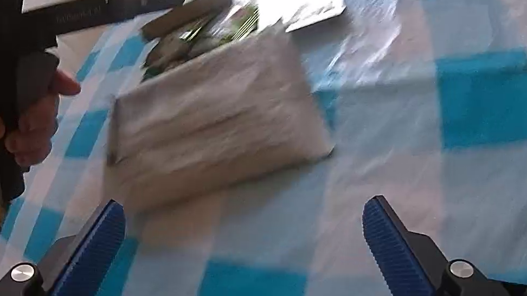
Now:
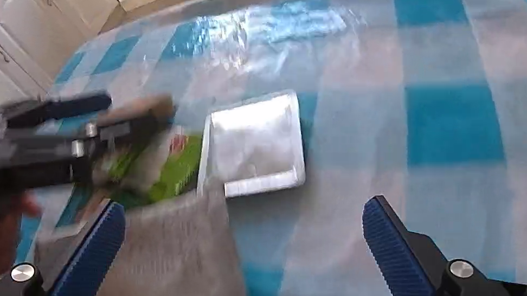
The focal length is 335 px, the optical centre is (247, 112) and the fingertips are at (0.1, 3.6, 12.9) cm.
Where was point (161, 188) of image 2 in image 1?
[230, 39]
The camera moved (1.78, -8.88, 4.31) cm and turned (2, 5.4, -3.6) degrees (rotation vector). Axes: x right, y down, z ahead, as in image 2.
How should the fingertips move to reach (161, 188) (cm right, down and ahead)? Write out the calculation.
Match in image 1: (230, 39)
Lens distortion: small
Without the rotation = (230, 39) rotated by (-2, -5.4, 3.6) degrees = (203, 49)
Shift in y = 49 - 188 = -139 px
Pixels from centre = 49 - 112 = -63 px
Depth = (focal length * move down - pixels from centre * move ahead) / shift = (335 * (-8.88) - (-63) * 4.31) / (-139) = (-2974.8 - (-271.53)) / (-139) = -2703.27 / (-139) = 19.4 cm
Right of the camera ~ -5.2 cm
Down from the camera ~ 4.6 cm
From the fingertips = (right, down, depth) - fingertips = (-5.2, 4.6, 19.4) - (0.1, 3.6, 12.9) = (-5.3, 1.0, 6.5) cm
Between the fingers? no
